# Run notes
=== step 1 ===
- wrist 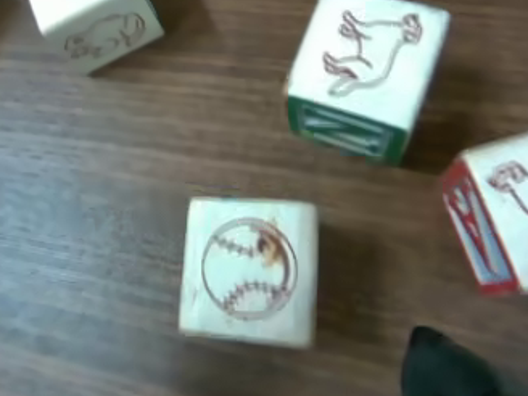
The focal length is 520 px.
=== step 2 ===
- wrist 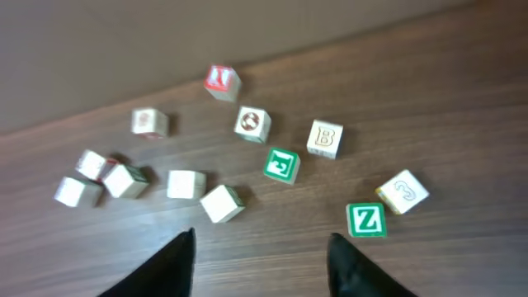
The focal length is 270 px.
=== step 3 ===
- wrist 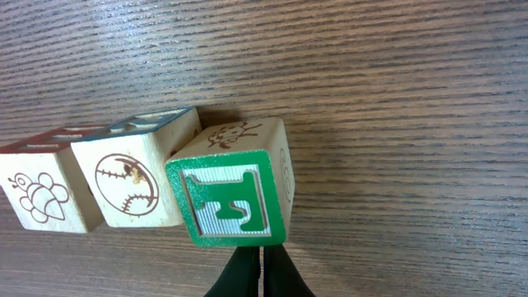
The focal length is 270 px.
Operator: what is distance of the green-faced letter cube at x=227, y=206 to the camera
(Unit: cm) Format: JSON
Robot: {"estimate_cm": 7.2}
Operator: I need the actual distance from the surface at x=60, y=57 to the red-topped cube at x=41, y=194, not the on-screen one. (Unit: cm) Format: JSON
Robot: {"estimate_cm": 5.2}
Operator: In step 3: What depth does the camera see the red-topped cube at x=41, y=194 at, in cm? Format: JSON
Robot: {"estimate_cm": 8.6}
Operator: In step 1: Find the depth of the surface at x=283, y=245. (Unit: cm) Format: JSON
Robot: {"estimate_cm": 11.7}
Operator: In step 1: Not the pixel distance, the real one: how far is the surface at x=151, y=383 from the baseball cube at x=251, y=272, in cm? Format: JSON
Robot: {"estimate_cm": 5.1}
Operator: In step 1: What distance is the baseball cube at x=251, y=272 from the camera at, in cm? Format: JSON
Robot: {"estimate_cm": 11.7}
